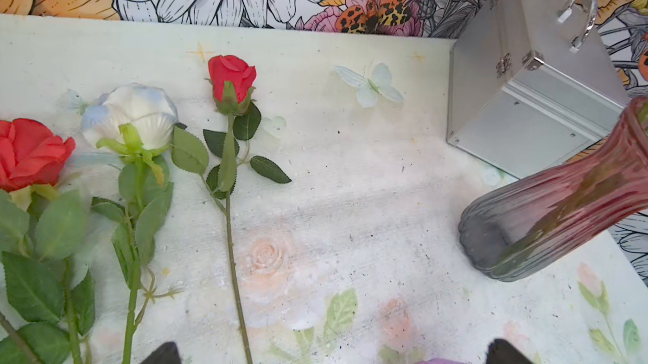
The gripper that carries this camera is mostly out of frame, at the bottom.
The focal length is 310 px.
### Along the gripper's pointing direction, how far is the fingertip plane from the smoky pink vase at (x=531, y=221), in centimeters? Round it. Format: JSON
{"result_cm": 22}

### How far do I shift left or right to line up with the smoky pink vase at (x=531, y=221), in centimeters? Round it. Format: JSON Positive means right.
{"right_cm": 21}

